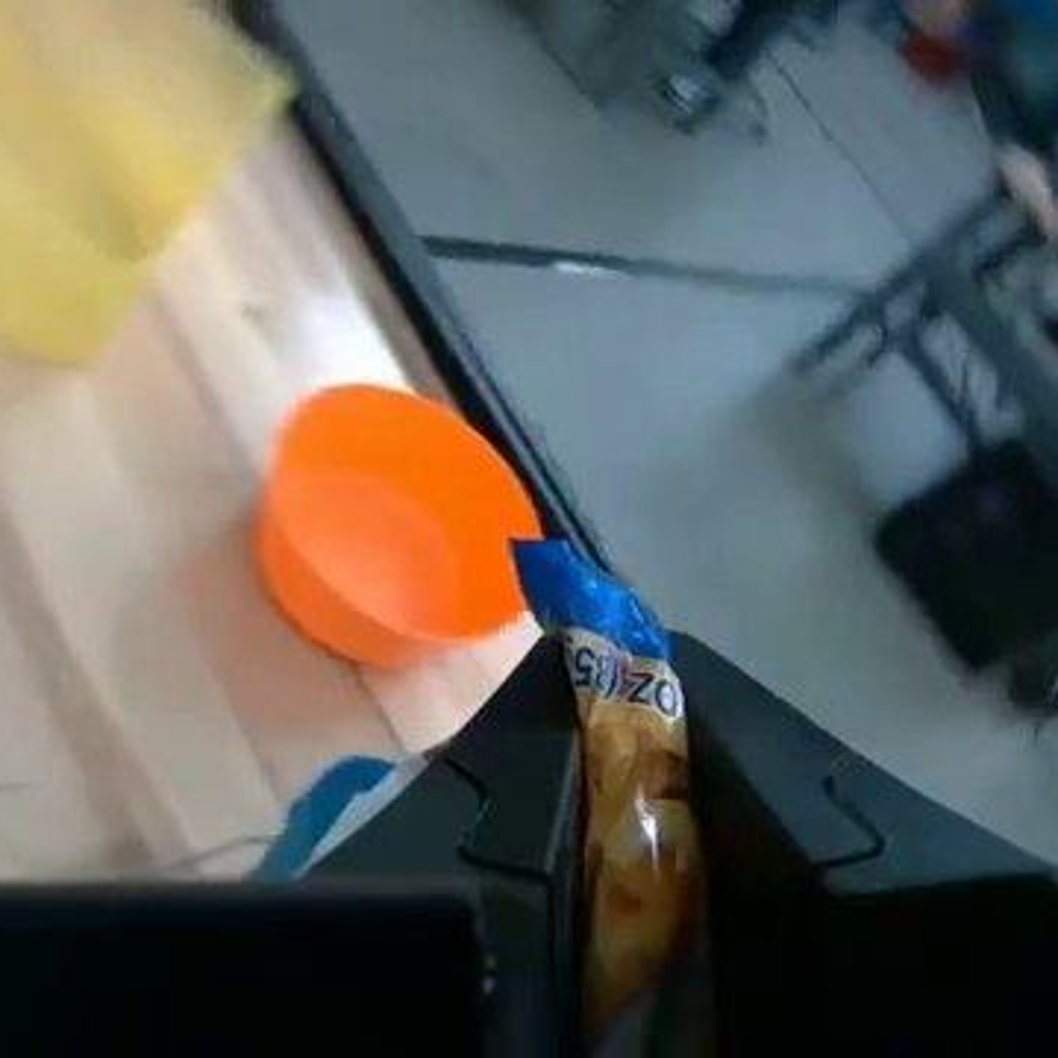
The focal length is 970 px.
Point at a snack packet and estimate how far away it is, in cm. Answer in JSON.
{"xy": [642, 827], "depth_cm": 7.8}
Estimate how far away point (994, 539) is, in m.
2.479
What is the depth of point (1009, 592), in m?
2.473
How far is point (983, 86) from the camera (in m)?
4.141
